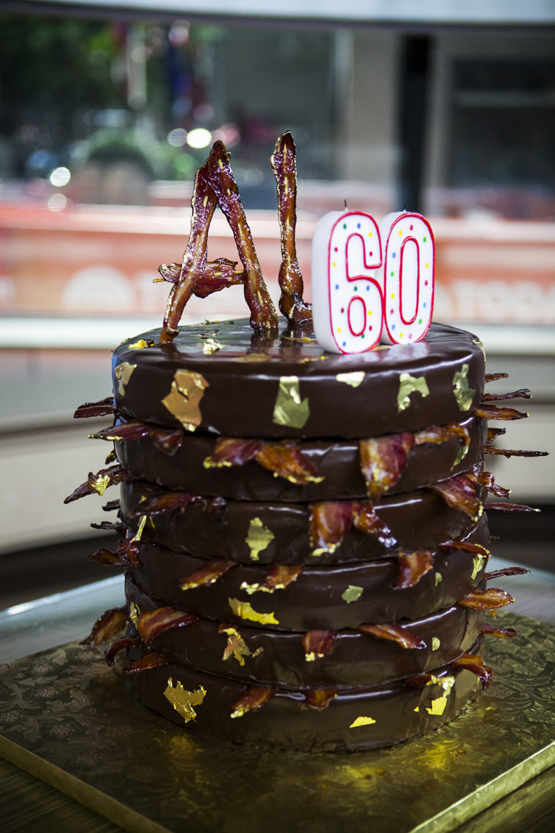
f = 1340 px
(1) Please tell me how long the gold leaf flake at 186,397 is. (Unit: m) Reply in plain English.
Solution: Around 0.031 meters long.
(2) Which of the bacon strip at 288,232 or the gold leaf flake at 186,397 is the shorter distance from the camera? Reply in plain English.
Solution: That would be the gold leaf flake.
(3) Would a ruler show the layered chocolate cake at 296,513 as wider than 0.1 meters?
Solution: Yes
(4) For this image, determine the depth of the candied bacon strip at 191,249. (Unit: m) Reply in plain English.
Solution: Maybe 0.792 meters.
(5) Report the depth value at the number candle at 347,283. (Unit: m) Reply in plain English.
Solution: The depth is 0.721 meters.
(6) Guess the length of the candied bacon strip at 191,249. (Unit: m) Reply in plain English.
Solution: 0.119 meters end to end.
